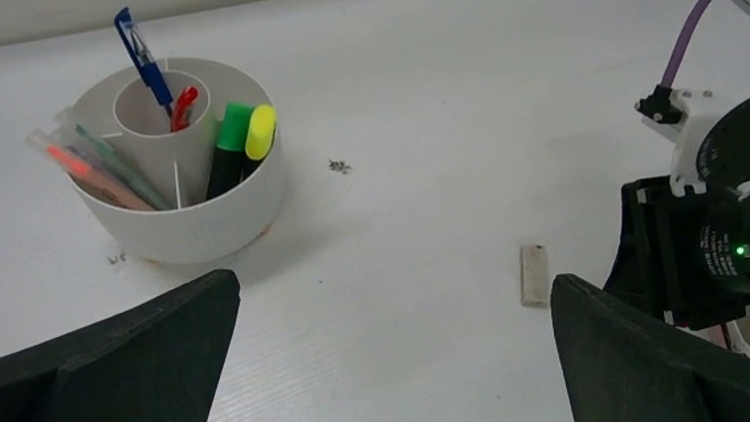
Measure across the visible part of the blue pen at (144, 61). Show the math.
Physical size: about 7.2 cm
Edges: (118, 12), (172, 114)
Size in pixels = sqrt((172 - 118)^2 + (114 - 12)^2) = 115 px
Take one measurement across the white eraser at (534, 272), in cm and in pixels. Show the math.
Physical size: about 5.5 cm
Edges: (534, 244), (534, 307)
Size in pixels = 307 - 244 = 63 px
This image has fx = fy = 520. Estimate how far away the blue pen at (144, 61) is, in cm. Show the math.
Distance = focal length * physical size / size in pixels = 520 * 7.2 / 115 = 32.6 cm
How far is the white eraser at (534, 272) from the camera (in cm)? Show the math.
Distance = focal length * physical size / size in pixels = 520 * 5.5 / 63 = 45.4 cm
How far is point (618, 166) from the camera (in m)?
0.518
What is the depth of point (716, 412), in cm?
6.8
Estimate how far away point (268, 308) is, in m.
0.400
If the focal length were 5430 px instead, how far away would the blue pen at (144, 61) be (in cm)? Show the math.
Distance = focal length * physical size / size in pixels = 5430 * 7.2 / 115 = 340.0 cm
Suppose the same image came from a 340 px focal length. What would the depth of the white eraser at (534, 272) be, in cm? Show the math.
Distance = focal length * physical size / size in pixels = 340 * 5.5 / 63 = 29.7 cm
